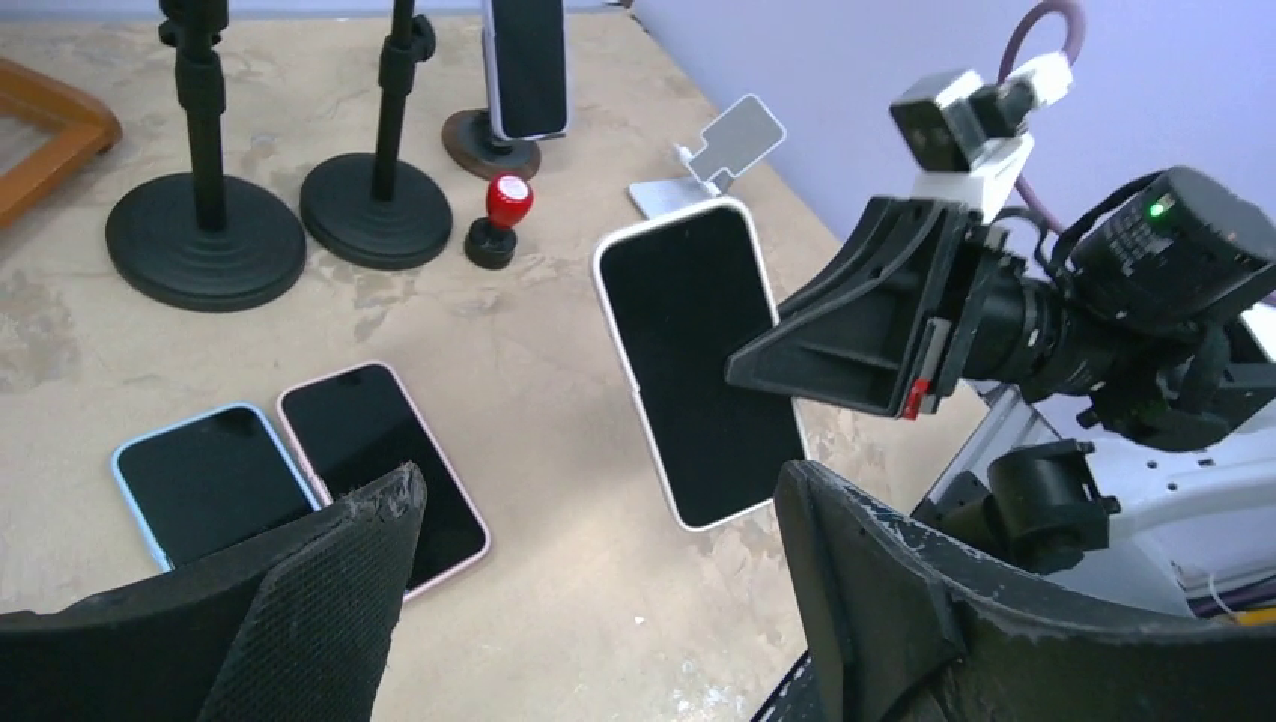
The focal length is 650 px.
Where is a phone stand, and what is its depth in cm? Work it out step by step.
Pixel: (747, 134)
Edge pixels: (643, 212), (772, 115)
Size in the image = √((772 − 643)² + (212 − 115)²) = 161 px
Physical size ≈ 15.6 cm
Distance = focal length × physical size / size in the image = 650 × 15.6 / 161 = 63.0 cm
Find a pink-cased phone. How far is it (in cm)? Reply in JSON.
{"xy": [458, 567], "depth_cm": 38.4}
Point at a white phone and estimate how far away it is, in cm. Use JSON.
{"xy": [542, 119], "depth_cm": 56.1}
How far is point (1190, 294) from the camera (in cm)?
27.2
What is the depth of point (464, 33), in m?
0.689
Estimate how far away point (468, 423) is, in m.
0.450
